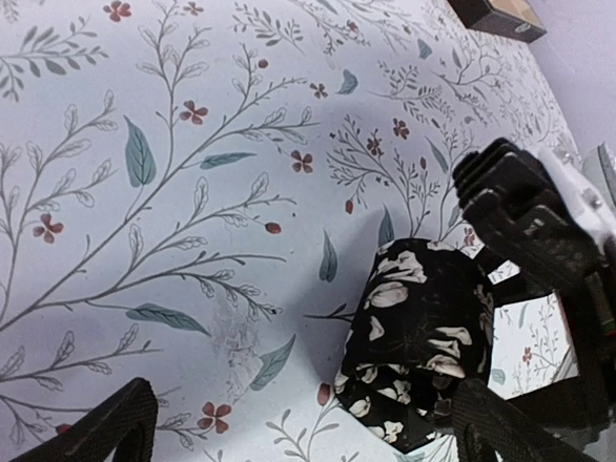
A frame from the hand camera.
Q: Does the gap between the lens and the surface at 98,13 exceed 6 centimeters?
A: Yep.
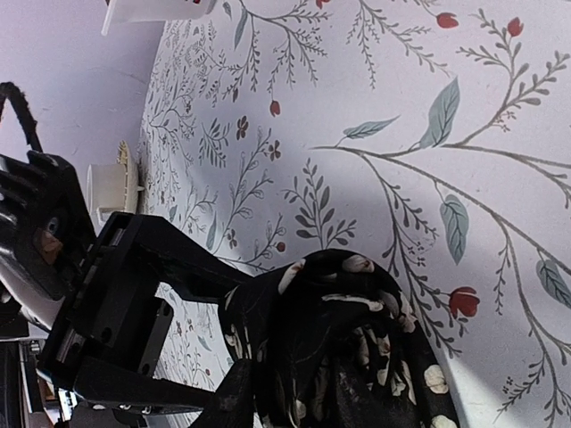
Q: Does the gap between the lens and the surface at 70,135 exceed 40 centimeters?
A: Yep.
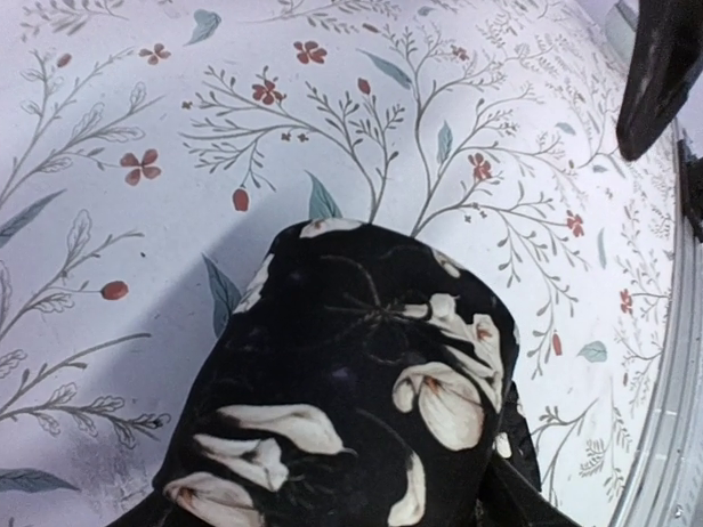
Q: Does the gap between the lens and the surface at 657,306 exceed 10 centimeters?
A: Yep.
